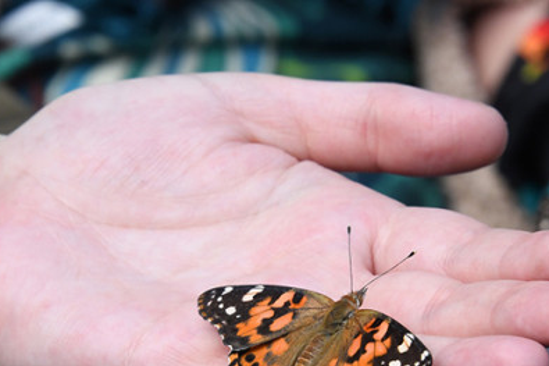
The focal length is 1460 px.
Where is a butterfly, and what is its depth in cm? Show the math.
Pixel: (309, 344)
Edges: (198, 311), (431, 363)
Apparent size = √((431 - 198)² + (363 - 311)²) = 239 px
True size ≈ 5.4 cm
Distance = focal length × true size / apparent size = 1460 × 5.4 / 239 = 33.0 cm
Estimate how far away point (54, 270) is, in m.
0.345
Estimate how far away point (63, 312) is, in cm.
33.2
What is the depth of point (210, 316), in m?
0.328
